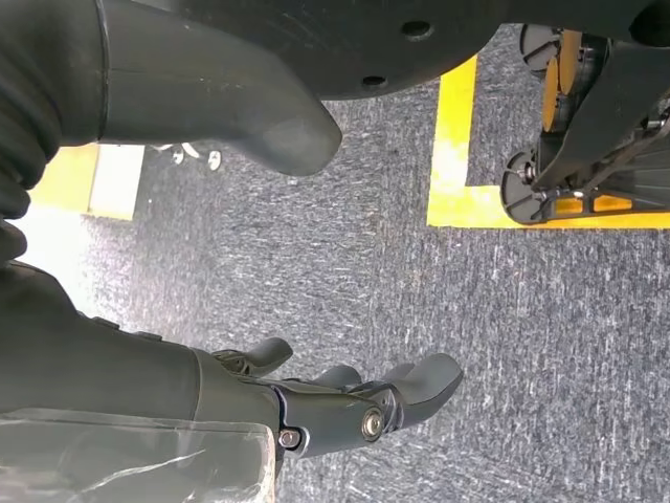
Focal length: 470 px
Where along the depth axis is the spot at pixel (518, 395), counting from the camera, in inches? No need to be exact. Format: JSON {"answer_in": 26}
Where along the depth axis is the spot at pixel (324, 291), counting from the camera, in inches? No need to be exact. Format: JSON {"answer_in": 36}
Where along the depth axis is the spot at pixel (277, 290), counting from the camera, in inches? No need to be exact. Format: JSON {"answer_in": 39}
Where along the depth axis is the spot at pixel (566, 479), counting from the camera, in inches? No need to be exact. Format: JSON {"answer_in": 24}
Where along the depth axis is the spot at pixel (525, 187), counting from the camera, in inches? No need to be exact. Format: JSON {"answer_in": 25}
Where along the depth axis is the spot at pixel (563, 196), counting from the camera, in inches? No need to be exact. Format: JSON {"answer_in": 24}
